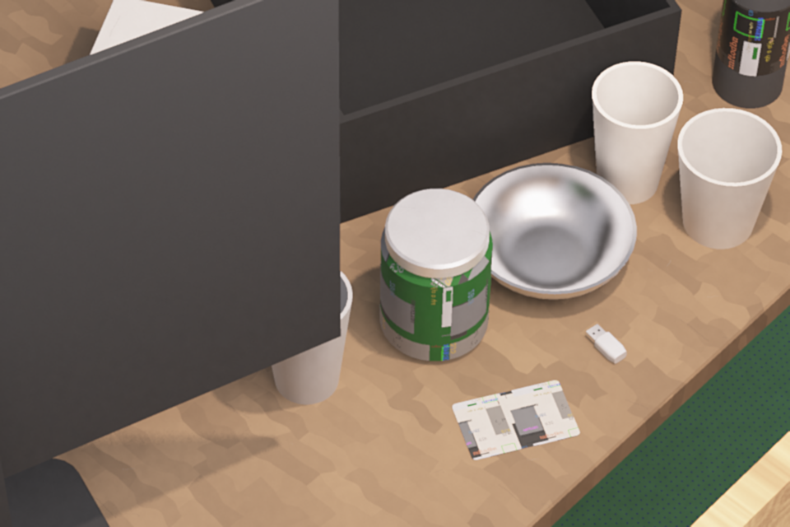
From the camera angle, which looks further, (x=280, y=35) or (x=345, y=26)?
(x=345, y=26)

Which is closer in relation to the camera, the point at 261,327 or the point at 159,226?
the point at 159,226

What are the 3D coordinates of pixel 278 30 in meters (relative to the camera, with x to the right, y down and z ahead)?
(-0.072, -0.144, 1.732)

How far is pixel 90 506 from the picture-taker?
2057mm

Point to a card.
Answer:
(515,420)

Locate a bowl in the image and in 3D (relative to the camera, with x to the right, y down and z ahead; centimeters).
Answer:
(556,230), at (13.0, -2.7, 223.7)

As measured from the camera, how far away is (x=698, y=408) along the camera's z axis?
3.03 m

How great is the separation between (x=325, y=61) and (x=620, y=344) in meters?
0.48

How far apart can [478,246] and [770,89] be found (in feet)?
1.21

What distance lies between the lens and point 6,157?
5.545 feet

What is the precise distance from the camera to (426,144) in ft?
7.27

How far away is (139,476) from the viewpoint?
2.09 m

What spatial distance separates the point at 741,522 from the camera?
1477 millimetres

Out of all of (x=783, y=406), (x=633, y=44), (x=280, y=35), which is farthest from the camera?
(x=783, y=406)

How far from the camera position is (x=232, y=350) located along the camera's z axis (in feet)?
6.40

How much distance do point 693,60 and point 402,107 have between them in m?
0.32

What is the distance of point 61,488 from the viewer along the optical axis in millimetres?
2066

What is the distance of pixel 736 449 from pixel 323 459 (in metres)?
0.99

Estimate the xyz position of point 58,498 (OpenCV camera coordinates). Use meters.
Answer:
(-0.249, 0.174, 2.060)
